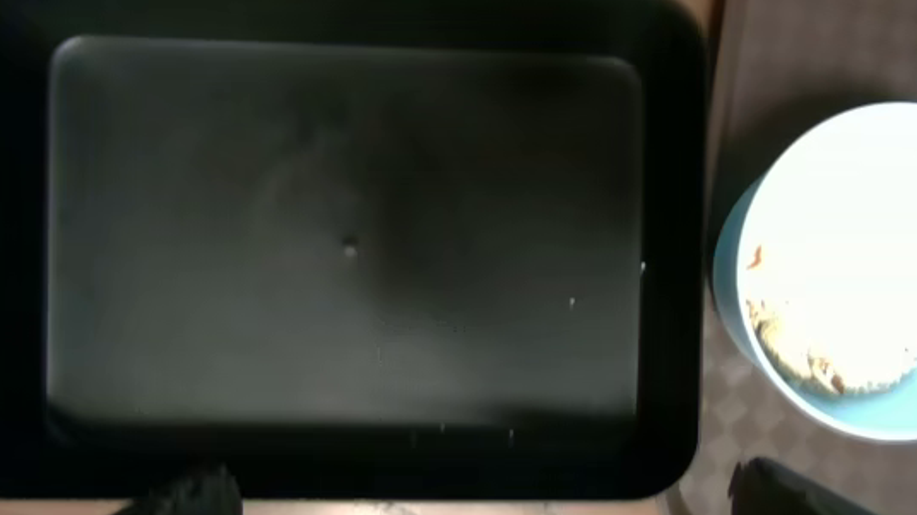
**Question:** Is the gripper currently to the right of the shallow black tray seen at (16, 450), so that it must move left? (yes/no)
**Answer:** Yes

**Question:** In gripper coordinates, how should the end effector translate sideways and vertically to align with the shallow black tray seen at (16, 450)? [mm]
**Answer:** Left: 180 millimeters, down: 77 millimeters

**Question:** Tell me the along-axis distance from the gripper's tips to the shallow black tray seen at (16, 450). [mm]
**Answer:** 92 millimeters

